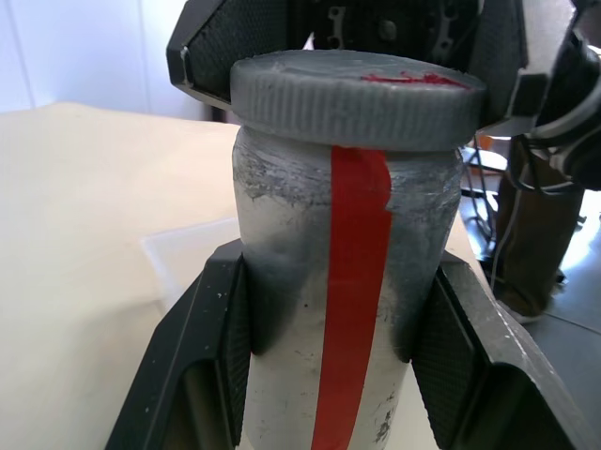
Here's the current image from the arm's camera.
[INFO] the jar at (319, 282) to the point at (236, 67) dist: 4.0 cm
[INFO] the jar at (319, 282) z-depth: 6.6 cm
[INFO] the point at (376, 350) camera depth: 7.4 cm
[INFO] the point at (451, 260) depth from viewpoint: 7.7 cm
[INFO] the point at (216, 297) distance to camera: 6.9 cm
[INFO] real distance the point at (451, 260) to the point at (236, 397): 5.1 cm
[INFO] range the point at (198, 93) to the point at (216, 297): 3.7 cm
